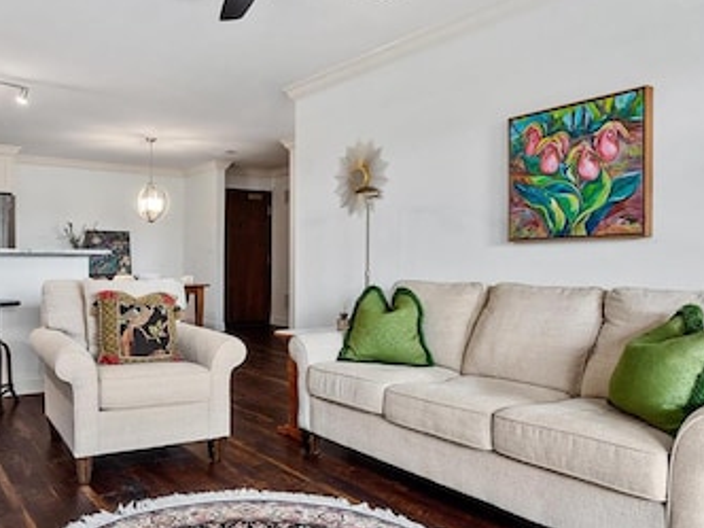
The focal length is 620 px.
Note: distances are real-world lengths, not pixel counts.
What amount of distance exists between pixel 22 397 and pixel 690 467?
4.08 meters

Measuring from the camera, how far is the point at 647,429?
2.29m

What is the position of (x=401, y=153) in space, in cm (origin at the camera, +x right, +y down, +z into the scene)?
(28, -71, 416)

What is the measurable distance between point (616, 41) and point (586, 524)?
2179 millimetres

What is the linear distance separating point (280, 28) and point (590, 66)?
66.2 inches

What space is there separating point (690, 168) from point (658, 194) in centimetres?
15

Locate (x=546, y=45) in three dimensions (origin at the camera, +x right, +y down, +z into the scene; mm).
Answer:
(949, -1123, 3466)

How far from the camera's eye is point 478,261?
3.76 m

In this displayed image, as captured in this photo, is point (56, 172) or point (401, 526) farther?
point (56, 172)

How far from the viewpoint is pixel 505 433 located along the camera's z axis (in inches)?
96.9

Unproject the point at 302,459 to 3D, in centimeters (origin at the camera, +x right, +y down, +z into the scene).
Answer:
(-28, 103, 324)

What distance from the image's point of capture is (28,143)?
21.7 feet

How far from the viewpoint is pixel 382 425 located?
2.95 metres

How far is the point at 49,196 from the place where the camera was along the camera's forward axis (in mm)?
7636

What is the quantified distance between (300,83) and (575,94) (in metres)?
2.17

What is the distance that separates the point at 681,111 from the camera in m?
3.01

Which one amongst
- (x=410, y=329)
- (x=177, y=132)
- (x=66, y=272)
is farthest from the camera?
(x=177, y=132)

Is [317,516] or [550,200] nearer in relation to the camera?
[317,516]

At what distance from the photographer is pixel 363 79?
4.42m

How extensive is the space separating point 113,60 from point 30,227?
436 cm

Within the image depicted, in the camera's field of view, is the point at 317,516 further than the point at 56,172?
No

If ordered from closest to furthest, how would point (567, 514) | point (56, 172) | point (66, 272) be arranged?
point (567, 514)
point (66, 272)
point (56, 172)

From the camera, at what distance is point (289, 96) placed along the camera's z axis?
16.6 feet
